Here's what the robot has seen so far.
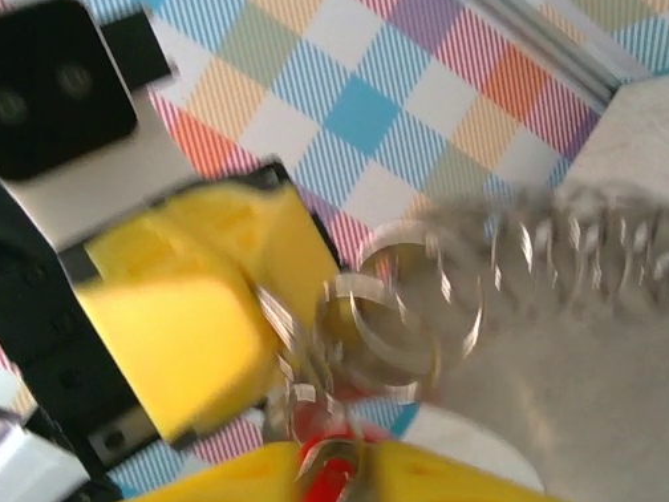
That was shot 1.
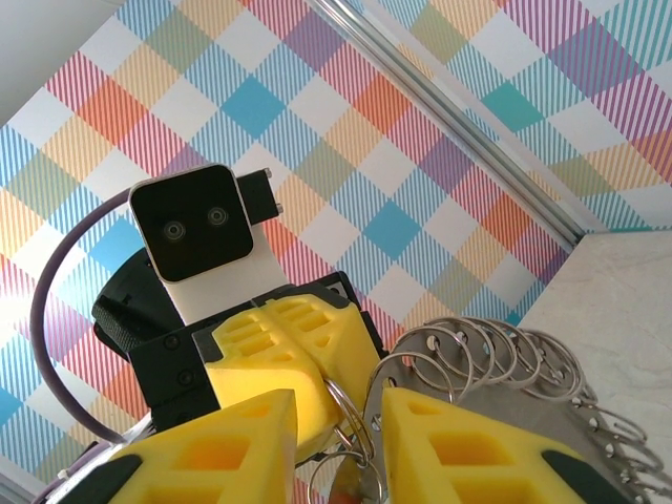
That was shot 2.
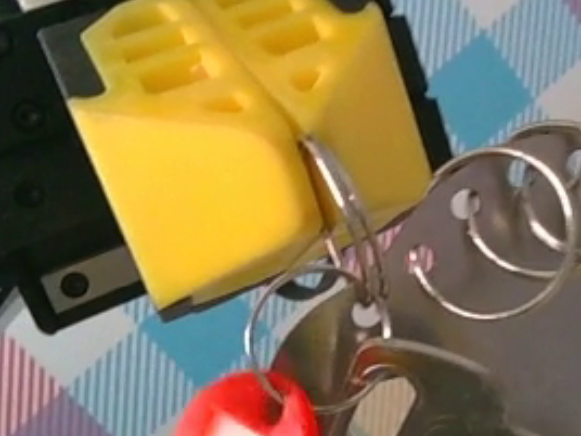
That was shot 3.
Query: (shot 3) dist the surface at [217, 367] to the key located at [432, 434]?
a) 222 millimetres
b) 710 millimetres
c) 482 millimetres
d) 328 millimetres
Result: b) 710 millimetres
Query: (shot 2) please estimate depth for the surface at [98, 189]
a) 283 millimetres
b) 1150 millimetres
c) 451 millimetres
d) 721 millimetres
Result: d) 721 millimetres
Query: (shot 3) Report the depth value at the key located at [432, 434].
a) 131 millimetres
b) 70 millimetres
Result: a) 131 millimetres
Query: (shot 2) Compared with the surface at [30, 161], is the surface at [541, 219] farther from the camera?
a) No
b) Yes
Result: b) Yes
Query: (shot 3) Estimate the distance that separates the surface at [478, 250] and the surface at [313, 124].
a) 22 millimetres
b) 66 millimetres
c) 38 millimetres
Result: c) 38 millimetres
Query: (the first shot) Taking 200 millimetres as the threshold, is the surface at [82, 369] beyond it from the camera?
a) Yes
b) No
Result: b) No
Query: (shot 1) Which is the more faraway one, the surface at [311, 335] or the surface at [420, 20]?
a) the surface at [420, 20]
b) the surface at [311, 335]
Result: a) the surface at [420, 20]
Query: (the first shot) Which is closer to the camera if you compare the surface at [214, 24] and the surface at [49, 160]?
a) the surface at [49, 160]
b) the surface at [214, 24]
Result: a) the surface at [49, 160]
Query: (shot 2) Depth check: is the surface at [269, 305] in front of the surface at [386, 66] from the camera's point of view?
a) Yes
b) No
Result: a) Yes
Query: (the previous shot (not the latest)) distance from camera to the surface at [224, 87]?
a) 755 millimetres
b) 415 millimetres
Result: a) 755 millimetres
